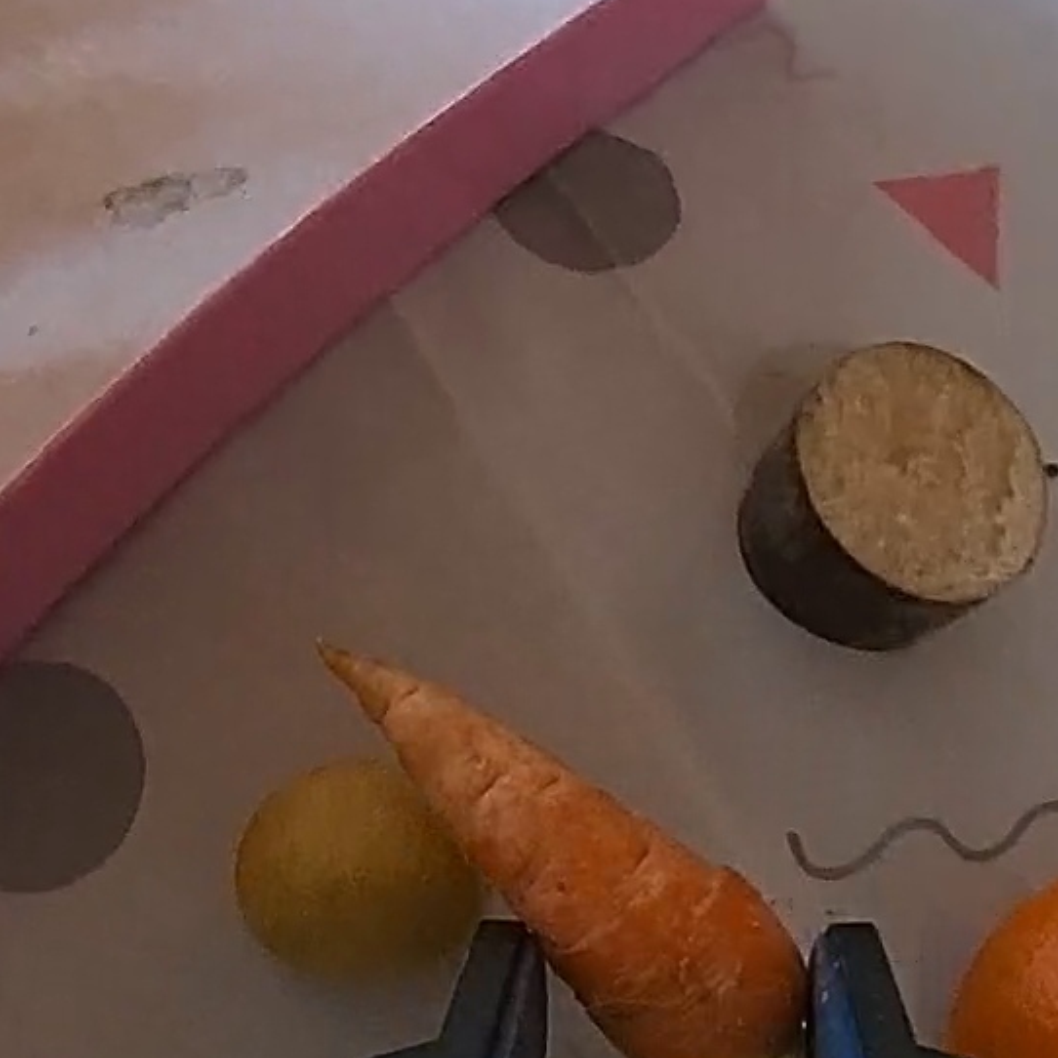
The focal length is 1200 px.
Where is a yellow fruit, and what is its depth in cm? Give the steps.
Pixel: (340, 867)
Endpoints: (285, 784), (413, 975)
Apparent size = √((413 − 285)² + (975 − 784)²) = 230 px
True size ≈ 2.6 cm
Distance from the camera = focal length × true size / apparent size = 1200 × 2.6 / 230 = 13.6 cm
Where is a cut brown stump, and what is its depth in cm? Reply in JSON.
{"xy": [896, 496], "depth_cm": 14.7}
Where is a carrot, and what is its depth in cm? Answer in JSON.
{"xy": [584, 867], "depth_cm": 11.4}
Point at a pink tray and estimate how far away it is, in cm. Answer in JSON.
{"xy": [233, 321], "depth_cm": 13.7}
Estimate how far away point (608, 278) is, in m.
0.180
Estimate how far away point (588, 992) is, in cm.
11.5
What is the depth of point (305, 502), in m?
0.159
